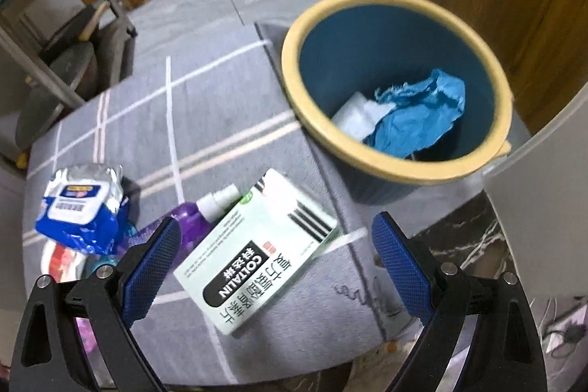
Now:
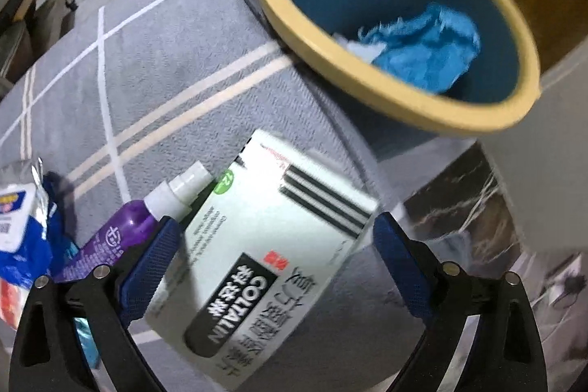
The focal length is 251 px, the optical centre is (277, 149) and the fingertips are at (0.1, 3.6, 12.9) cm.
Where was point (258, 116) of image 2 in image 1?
[274, 160]
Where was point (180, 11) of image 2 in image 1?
[230, 76]
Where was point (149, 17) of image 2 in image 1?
[207, 76]
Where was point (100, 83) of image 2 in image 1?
[168, 120]
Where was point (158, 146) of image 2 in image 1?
[208, 171]
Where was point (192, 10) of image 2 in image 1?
[239, 76]
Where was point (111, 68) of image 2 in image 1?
[177, 111]
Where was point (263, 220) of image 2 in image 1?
[265, 223]
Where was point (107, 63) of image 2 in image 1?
[174, 106]
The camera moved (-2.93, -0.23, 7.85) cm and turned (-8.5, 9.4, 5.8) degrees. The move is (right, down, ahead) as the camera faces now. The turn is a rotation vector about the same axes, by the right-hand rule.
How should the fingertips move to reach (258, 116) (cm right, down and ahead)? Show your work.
In image 1: (274, 160)
Lens distortion: small
Without the rotation = (274, 160) rotated by (8.5, -9.4, -5.8) degrees = (231, 125)
Disparity in x = 231 - 258 = -27 px
Pixels from centre = 231 - 277 = -46 px
Depth = (focal length · move right - pixels from centre · move ahead) / disparity = (251 · (-2.93) - (-46) · 7.85) / (-27) = (-735.43 - (-361.1)) / (-27) = -374.33 / (-27) = 13.9 cm
Right of the camera = (x - centre x) · depth / focal length = (258 - 277) · 13.9 / 251 = -1.1 cm
Down from the camera = (y - centre y) · depth / focal length = (116 - 149) · 13.9 / 251 = -1.8 cm
Offset = (right, down, depth) - fingertips = (-1.1, -1.8, 13.9) - (0.1, 3.6, 12.9) = (-1.2, -5.4, 1.0) cm
Between the fingers? no
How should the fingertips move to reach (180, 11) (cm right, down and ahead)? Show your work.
In image 1: (230, 76)
Lens distortion: too large to triangulate
Estimated depth ≈ 17.5 cm
Right of the camera ≈ -8.1 cm
Down from the camera ≈ -11.5 cm
Offset = (right, down, depth) - fingertips = (-8.1, -11.5, 17.5) - (0.1, 3.6, 12.9) = (-8.2, -15.1, 4.6) cm
Between the fingers? no
